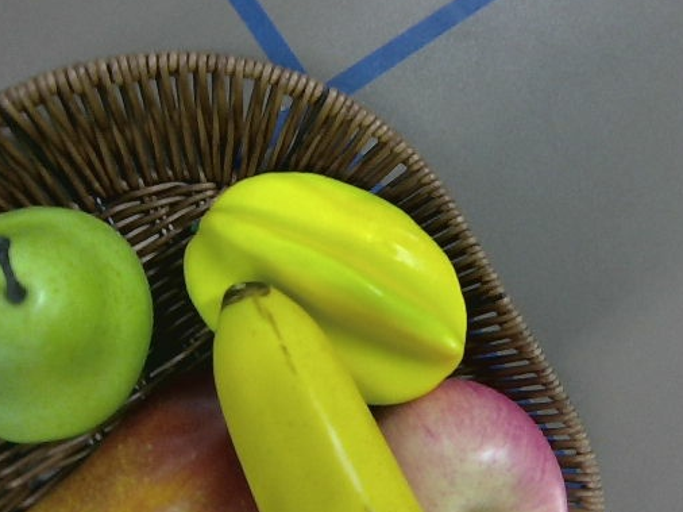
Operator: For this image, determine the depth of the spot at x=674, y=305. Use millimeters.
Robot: 299 millimeters
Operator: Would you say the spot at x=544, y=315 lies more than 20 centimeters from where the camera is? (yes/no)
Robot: yes
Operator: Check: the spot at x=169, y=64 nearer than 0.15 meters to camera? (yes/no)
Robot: no
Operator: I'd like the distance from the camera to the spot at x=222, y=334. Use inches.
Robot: 6.8 inches
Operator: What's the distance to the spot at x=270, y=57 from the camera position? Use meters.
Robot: 0.251 meters
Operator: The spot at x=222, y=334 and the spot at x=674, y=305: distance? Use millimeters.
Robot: 231 millimeters
